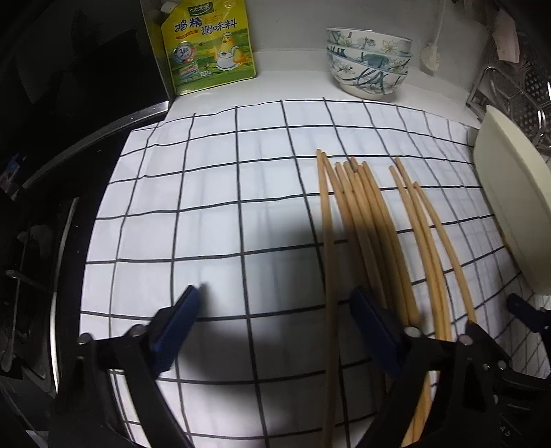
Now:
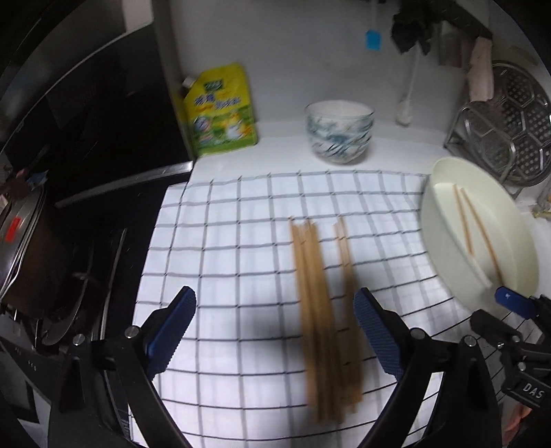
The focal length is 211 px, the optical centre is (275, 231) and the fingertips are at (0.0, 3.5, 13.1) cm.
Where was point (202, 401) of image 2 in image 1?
out of view
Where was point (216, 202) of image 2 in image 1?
[201, 138]
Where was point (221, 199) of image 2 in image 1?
[210, 134]
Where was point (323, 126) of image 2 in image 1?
[355, 45]
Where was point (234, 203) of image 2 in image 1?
[229, 135]
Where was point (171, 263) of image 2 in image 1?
[124, 240]
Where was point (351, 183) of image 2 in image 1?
[395, 118]
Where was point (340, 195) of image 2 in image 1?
[385, 132]
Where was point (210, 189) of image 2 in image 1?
[193, 121]
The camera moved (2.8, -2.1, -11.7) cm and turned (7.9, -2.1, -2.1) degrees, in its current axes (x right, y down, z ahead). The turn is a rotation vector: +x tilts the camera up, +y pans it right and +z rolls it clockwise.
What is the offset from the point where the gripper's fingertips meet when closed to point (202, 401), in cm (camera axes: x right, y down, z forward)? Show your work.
Same point in image 1: out of view, so can't triangulate
Depth ≈ 15.7 cm
Right of the camera ≈ -7.6 cm
Down from the camera ≈ 17.8 cm
From the fingertips = (right, down, depth) − fingertips = (-7.6, 17.8, 15.7) − (0.0, 3.5, 13.1) = (-7.6, 14.3, 2.6) cm
Is that point where the fingertips would close? no
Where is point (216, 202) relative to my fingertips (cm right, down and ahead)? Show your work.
Same point in image 1: (201, 138)
Lens distortion: too large to triangulate
Depth ≈ 30.5 cm
Right of the camera ≈ -8.7 cm
Down from the camera ≈ -4.4 cm
From the fingertips = (right, down, depth) − fingertips = (-8.7, -4.4, 30.5) − (0.0, 3.5, 13.1) = (-8.7, -7.9, 17.4) cm
Is that point where the fingertips would close? no
